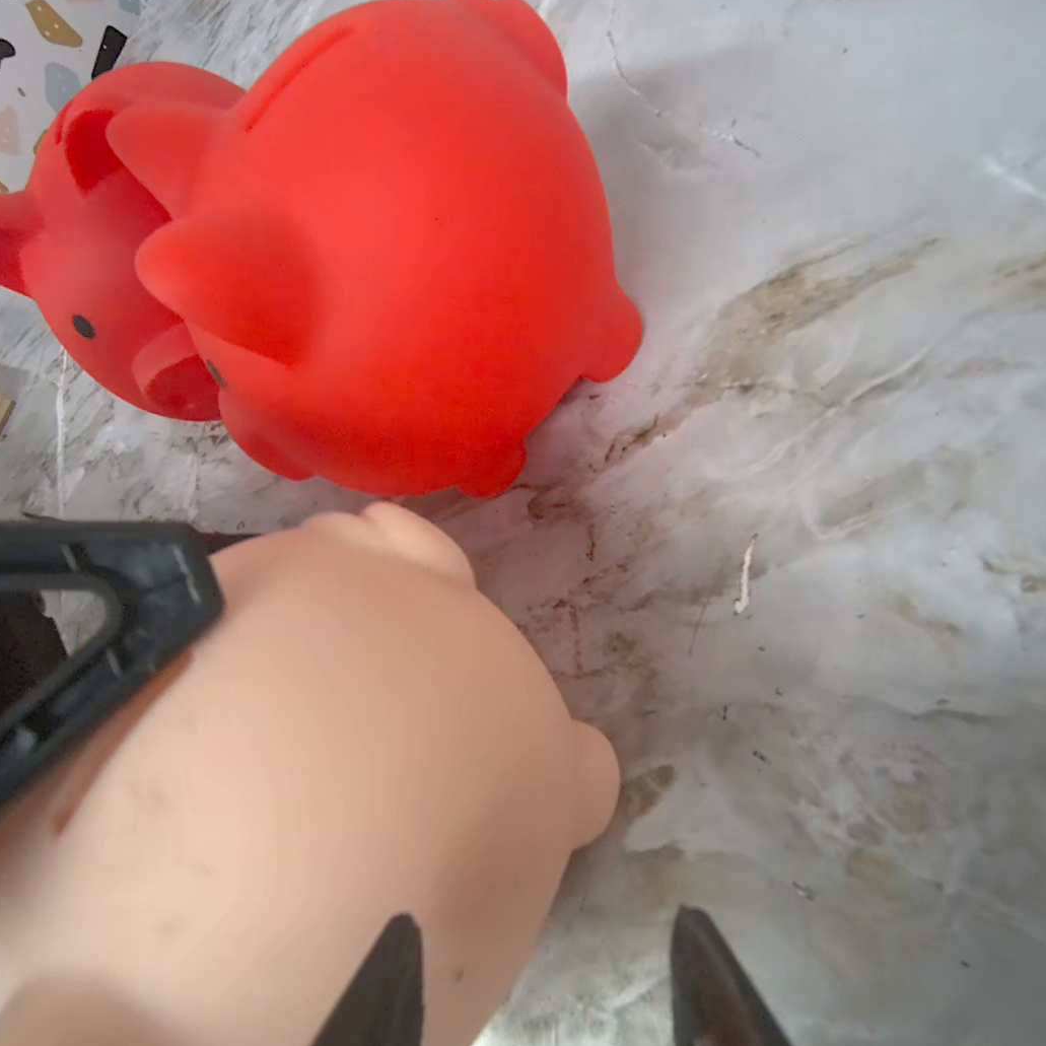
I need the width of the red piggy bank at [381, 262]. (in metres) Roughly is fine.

Roughly 0.10 m.

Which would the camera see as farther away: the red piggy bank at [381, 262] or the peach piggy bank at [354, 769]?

The red piggy bank.

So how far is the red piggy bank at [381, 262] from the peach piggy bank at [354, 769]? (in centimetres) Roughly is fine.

Roughly 10 cm.

